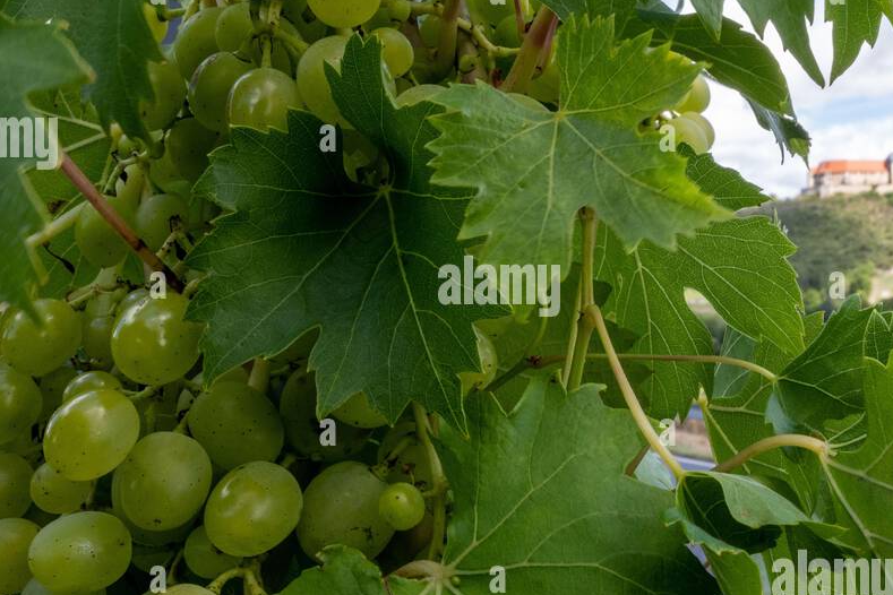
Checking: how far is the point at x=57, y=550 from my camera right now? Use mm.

243 millimetres, roughly.

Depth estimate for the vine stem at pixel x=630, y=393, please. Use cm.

About 24.5 centimetres.

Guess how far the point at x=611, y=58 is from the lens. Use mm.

Somewhere near 217 millimetres.

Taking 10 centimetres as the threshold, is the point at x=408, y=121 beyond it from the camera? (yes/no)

Yes

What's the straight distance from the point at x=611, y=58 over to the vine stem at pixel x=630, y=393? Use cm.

Just about 6.9 centimetres.

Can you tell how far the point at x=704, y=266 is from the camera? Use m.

Roughly 0.286 metres from the viewpoint.

